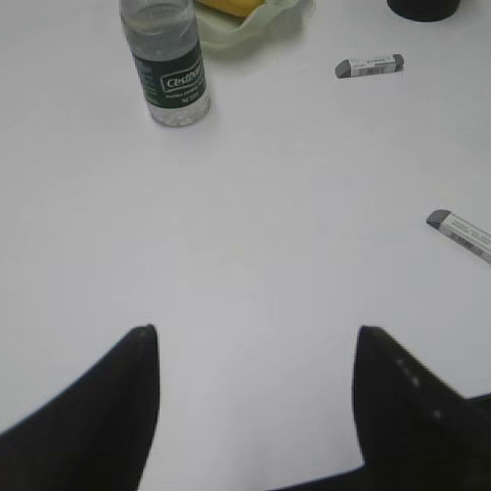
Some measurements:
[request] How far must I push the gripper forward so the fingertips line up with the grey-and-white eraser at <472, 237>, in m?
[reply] 0.256 meters
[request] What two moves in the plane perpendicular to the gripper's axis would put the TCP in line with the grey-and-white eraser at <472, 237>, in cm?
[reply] right by 16.9 centimeters, down by 7.3 centimeters
